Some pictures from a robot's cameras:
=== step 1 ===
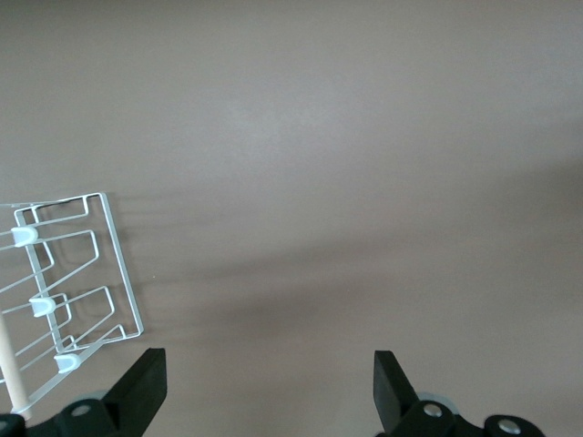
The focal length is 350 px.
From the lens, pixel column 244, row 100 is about 0.505 m away.
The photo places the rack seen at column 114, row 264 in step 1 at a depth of 0.533 m.
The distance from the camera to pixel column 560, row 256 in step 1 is 0.539 m.
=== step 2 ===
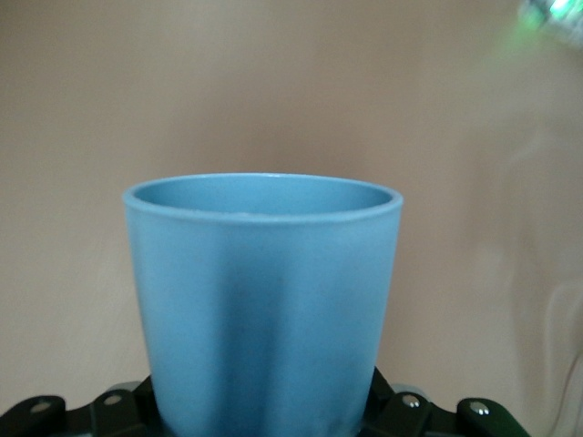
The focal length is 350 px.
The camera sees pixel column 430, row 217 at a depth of 0.529 m.
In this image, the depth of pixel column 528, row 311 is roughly 0.542 m.
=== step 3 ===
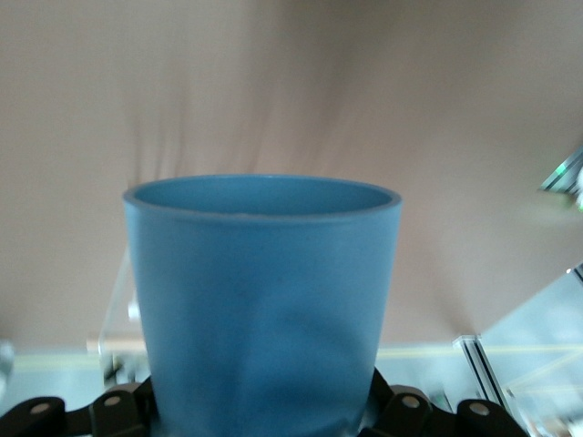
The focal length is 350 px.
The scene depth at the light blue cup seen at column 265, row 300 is 0.081 m.
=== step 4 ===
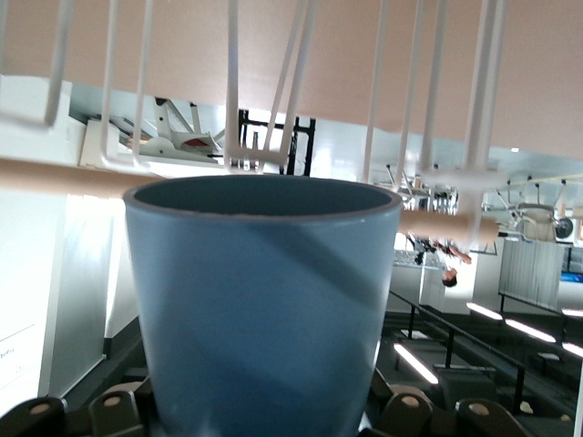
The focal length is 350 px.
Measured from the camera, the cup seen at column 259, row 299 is 0.079 m away.
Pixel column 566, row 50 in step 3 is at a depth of 0.346 m.
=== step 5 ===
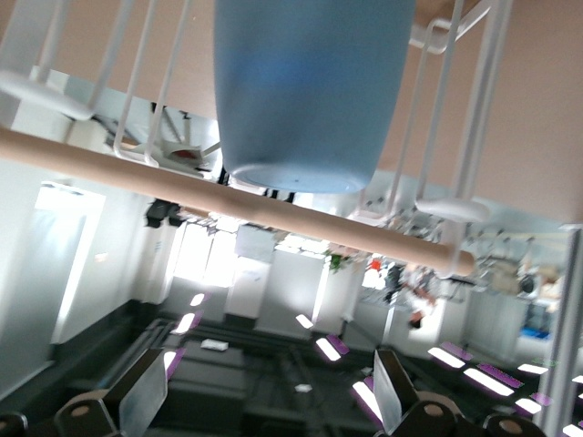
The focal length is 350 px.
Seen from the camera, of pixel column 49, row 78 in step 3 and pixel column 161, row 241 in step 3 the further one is pixel column 49, row 78 in step 3.
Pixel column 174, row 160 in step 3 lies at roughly 0.405 m from the camera.
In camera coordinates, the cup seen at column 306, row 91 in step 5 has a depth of 0.133 m.
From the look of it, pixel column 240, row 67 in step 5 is 0.143 m from the camera.
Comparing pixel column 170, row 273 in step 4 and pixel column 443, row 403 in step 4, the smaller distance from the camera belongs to pixel column 170, row 273 in step 4.
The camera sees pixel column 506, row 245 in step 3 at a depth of 0.611 m.
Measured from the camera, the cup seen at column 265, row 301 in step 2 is 0.089 m away.
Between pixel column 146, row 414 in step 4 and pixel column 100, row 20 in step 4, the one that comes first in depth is pixel column 146, row 414 in step 4.
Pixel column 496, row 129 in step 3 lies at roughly 0.414 m from the camera.
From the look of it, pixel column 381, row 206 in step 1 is 0.526 m from the camera.
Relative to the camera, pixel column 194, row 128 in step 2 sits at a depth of 0.452 m.
